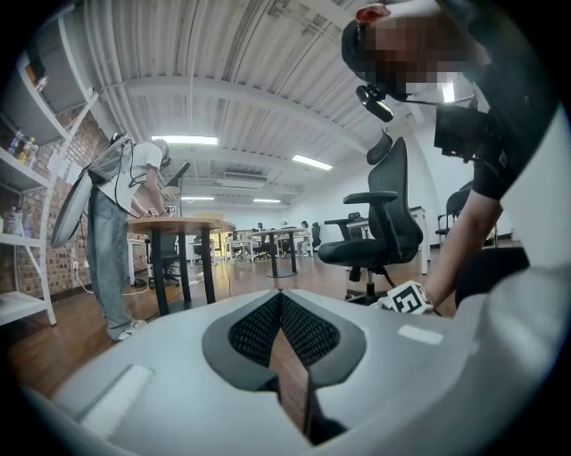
Going by depth from the camera, is the surface at (169, 273) the nearer one relative to the surface at (331, 217)? (yes/no)
Yes
Going by depth from the camera, is the surface at (280, 125) the nearer one relative to the surface at (246, 109)? (yes/no)
No
Going by depth from the camera, is the surface at (242, 228) the nearer one relative to the surface at (234, 111)? (yes/no)
No
distance from camera to the surface at (391, 224) (metres)?
0.46
